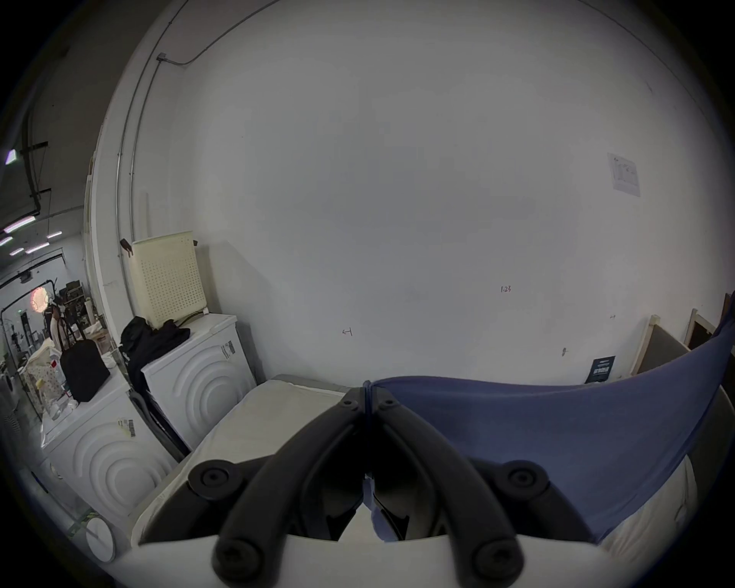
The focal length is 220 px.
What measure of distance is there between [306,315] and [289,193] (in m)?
0.550

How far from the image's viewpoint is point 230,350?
3.116 ft

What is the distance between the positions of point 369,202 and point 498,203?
462 millimetres

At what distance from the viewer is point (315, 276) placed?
35.57 inches

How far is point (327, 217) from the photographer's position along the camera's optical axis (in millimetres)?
809

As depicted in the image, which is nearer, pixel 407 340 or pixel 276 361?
pixel 407 340

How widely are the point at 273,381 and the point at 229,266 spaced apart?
2.200 ft

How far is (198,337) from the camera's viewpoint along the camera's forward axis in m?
0.774

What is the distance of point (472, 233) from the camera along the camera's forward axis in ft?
2.230

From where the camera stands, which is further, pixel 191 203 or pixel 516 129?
pixel 191 203

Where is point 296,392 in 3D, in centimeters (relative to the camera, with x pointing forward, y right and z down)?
(90.3, -32.7, 44.7)

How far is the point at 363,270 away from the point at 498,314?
1.796ft

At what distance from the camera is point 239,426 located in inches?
26.48

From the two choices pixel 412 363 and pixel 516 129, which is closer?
pixel 516 129

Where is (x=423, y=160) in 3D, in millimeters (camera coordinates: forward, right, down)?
(650, 192, -466)

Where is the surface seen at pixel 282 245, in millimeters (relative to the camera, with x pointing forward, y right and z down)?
(909, -381, -219)

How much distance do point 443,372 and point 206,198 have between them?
5.127ft

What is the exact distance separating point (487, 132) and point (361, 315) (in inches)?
34.10

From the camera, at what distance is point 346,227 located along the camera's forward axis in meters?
0.802

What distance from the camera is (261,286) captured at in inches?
39.94

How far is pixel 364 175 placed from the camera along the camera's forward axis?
0.722 metres

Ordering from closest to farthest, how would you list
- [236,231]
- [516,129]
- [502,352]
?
1. [516,129]
2. [502,352]
3. [236,231]

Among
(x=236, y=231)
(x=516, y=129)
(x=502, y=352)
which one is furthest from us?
(x=236, y=231)
